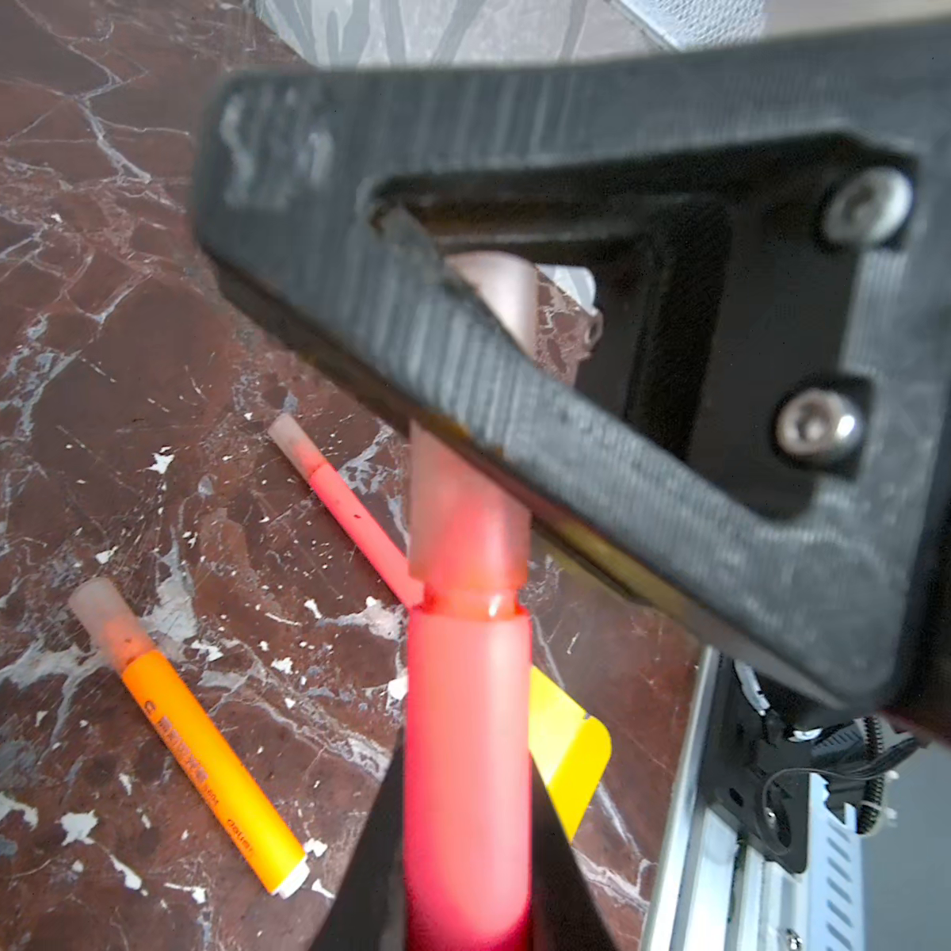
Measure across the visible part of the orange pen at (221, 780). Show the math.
Actual size ≈ 13.7 cm
Edge pixels: (83, 584), (298, 888)
Size in pixels = √((298 - 83)² + (888 - 584)²) = 372 px
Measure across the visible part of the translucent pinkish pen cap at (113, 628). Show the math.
Actual size ≈ 3.7 cm
Edge pixels: (83, 584), (135, 659)
Size in pixels = √((135 - 83)² + (659 - 584)²) = 91 px
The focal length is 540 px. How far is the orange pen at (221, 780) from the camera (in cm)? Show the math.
Distance = focal length × actual size / size in pixels = 540 × 13.7 / 372 = 19.9 cm
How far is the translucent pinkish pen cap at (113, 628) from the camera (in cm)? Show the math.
Distance = focal length × actual size / size in pixels = 540 × 3.7 / 91 = 22.0 cm
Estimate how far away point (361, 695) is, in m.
0.25
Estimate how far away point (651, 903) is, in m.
0.26
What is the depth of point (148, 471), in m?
0.26
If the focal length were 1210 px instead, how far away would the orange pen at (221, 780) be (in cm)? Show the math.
Distance = focal length × actual size / size in pixels = 1210 × 13.7 / 372 = 44.6 cm
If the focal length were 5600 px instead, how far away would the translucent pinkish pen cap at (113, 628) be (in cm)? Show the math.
Distance = focal length × actual size / size in pixels = 5600 × 3.7 / 91 = 227.7 cm
